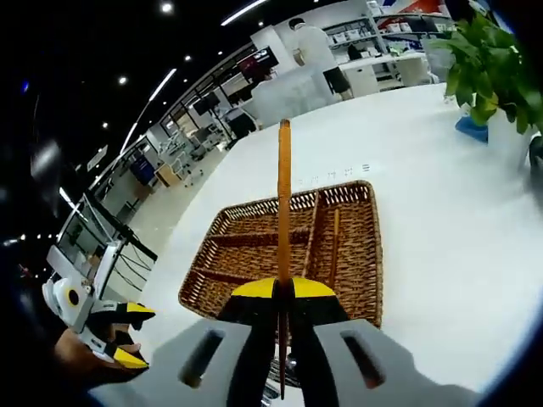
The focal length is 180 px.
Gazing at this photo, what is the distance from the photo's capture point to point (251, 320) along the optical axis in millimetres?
67

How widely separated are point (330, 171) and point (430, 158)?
0.260m

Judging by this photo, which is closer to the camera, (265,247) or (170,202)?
(265,247)

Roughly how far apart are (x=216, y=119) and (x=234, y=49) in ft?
7.451

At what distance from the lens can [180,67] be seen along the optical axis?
10.405 ft

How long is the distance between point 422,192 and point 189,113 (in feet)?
20.746

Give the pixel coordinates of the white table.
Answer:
[441, 220]

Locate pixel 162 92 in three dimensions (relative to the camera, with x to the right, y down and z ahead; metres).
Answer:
(-3.457, -3.051, 3.688)

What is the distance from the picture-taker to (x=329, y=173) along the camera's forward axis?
16.75 inches

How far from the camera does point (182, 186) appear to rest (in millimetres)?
3764

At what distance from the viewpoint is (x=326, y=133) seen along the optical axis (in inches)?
24.07

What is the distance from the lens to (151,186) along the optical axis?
5187mm

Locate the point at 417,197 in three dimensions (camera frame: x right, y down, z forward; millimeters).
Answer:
(252, 0, 262)

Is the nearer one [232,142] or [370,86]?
[370,86]

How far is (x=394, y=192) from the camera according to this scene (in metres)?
0.299

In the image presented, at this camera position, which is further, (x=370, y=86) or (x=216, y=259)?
(x=370, y=86)

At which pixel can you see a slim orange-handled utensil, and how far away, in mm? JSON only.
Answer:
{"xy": [284, 212], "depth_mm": 106}

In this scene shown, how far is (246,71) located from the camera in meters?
2.418

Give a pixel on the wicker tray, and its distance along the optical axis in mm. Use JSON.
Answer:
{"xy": [356, 255], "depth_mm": 242}

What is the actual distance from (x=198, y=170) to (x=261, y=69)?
2.783 meters
